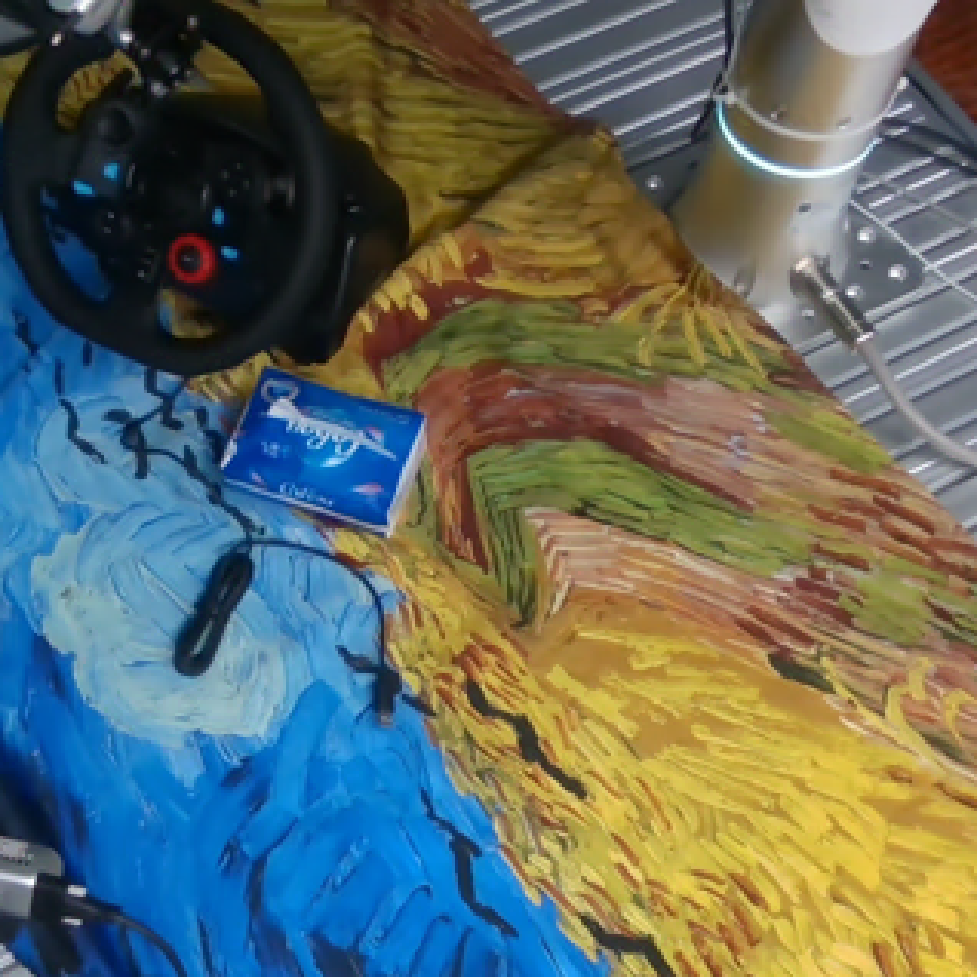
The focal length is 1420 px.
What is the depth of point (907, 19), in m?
0.945
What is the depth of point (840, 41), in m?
0.955
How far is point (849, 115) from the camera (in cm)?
101.9
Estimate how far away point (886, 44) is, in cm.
96.2
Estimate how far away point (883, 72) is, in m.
0.990
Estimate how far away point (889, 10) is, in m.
0.930
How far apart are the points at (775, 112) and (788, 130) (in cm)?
1.7
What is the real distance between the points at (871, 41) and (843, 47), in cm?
1.8
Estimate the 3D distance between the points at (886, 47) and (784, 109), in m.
0.084
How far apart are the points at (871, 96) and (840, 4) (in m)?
0.105
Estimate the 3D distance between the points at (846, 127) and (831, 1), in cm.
12.8
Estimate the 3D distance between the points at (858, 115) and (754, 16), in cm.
10.4
